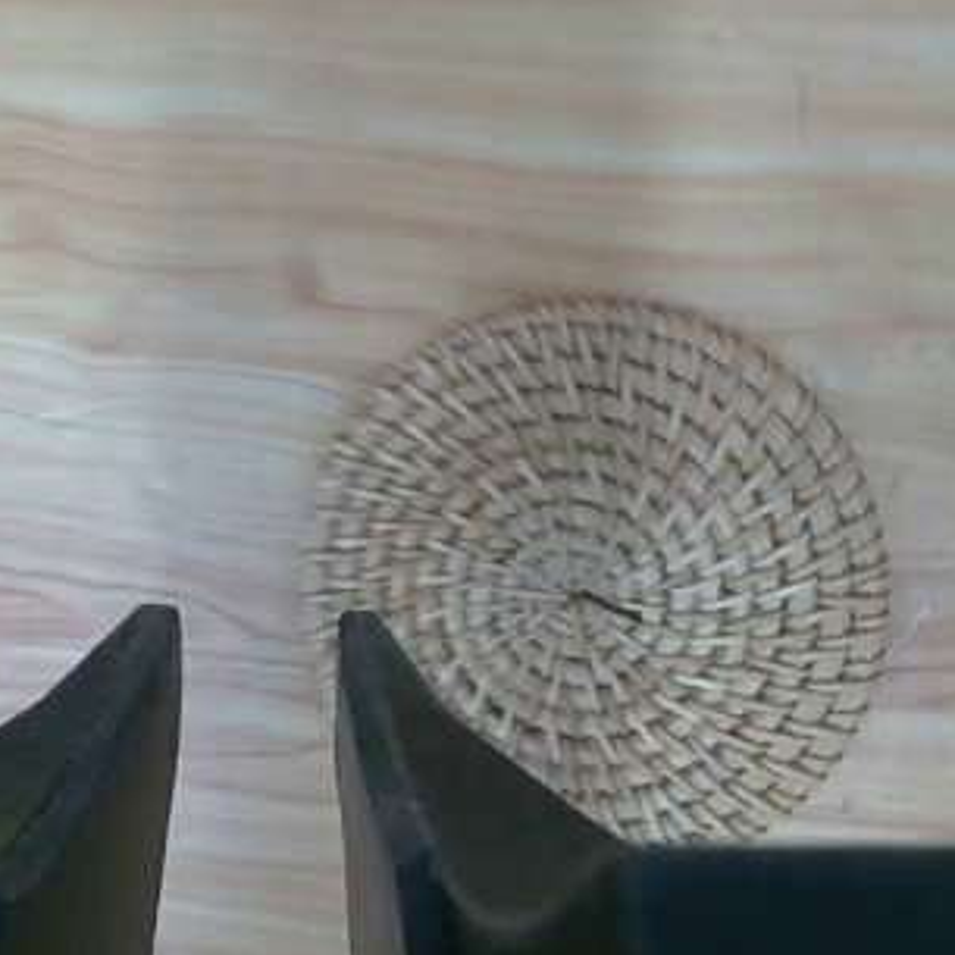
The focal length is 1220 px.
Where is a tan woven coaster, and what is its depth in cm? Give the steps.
Pixel: (605, 518)
Edge pixels: (348, 420), (872, 681)
Size in pixels = √((872 − 348)² + (681 − 420)²) = 585 px
Physical size ≈ 9.7 cm
Depth = focal length × physical size ÷ size in pixels = 1220 × 9.7 ÷ 585 = 20.2 cm
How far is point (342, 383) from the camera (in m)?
0.21
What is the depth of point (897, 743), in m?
0.20
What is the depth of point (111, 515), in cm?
22.7
